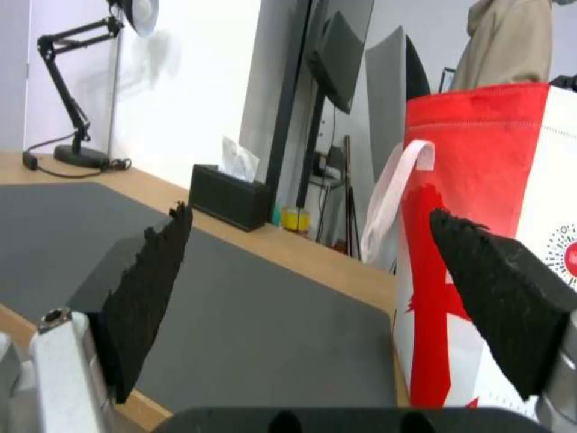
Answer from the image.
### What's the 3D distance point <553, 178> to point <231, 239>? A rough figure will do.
25 inches

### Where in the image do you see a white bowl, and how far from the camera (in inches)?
Not found

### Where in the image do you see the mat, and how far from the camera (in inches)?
<259, 325>, 18 inches

